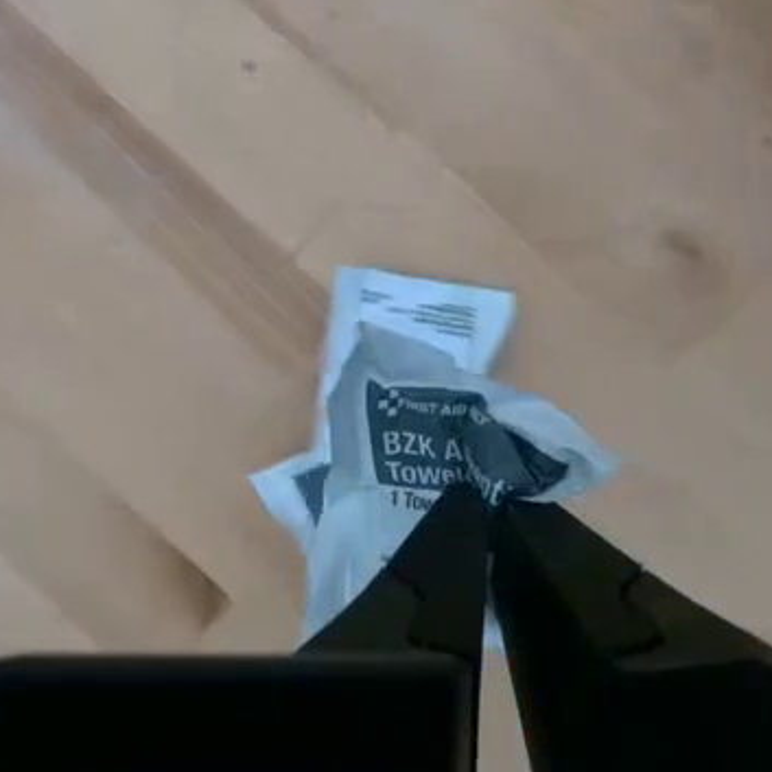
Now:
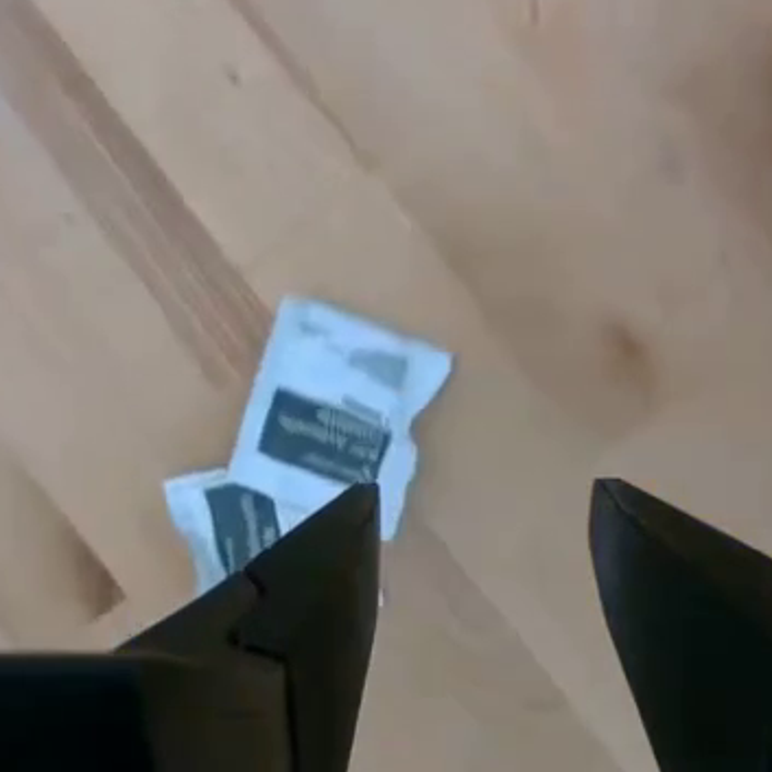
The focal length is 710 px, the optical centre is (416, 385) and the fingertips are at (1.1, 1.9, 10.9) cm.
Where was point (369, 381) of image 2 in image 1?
[437, 334]
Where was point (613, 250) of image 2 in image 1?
[654, 160]
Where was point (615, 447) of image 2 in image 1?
[693, 351]
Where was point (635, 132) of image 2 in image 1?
[654, 40]
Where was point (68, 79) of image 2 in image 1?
[90, 102]
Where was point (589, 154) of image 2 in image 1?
[612, 70]
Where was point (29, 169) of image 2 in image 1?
[68, 200]
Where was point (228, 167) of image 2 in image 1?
[259, 155]
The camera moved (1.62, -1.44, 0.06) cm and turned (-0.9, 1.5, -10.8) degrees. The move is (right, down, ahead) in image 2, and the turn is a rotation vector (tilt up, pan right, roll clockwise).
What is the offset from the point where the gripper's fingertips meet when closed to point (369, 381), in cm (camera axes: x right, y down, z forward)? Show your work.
Match in image 1: (437, 334)
Lens distortion: small
With the camera's turn undone = (437, 334) rotated by (0.9, -1.5, 10.8) degrees = (429, 326)
Shift in x = 429 − 369 = 60 px
Pixels from centre = 429 − 416 = 13 px
Depth = (focal length × move right − pixels from centre × move ahead) ÷ shift = (710 × 1.62 − 13 × 0.06) ÷ 60 = (1150.2 − 0.78) ÷ 60 = 1149.42 ÷ 60 = 19.2 cm
Right of the camera = (x − centre x) × depth ÷ focal length = (369 − 416) × 19.2 ÷ 710 = -1.3 cm
Down from the camera = (y − centre y) × depth ÷ focal length = (381 − 385) × 19.2 ÷ 710 = -0.1 cm
From the fingertips = (right, down, depth) − fingertips = (-1.3, -0.1, 19.2) − (1.1, 1.9, 10.9) = (-2.4, -2.0, 8.3) cm
Between the fingers? no
